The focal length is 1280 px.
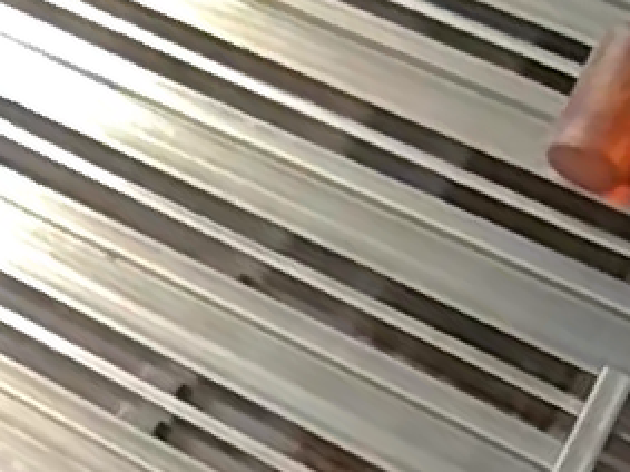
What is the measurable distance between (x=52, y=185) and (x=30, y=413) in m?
0.174

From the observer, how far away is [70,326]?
2.973 feet

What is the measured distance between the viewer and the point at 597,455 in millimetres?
796

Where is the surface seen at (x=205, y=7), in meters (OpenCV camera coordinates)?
(-0.087, -0.182, 1.029)

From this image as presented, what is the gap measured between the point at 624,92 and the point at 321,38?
259mm

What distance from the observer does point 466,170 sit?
0.928 m

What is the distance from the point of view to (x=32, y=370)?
35.04 inches

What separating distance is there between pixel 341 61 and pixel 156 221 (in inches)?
7.64

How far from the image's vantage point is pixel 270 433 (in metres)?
0.885

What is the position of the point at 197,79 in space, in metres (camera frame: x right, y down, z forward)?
(-0.091, -0.121, 0.998)

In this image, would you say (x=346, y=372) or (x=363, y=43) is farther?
(x=363, y=43)

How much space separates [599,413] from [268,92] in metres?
0.358

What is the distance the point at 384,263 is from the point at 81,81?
29.1 cm

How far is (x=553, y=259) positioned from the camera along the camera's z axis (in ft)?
2.891

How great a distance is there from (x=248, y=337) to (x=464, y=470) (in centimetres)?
17.7

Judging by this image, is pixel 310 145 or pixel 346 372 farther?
pixel 310 145

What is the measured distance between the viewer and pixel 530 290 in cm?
87.4

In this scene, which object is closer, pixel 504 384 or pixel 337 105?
pixel 504 384

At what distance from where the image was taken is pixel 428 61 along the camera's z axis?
984 mm

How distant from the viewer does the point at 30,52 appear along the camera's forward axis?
102.7 cm

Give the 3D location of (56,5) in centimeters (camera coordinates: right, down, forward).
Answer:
(-20.6, -18.4, 104.2)
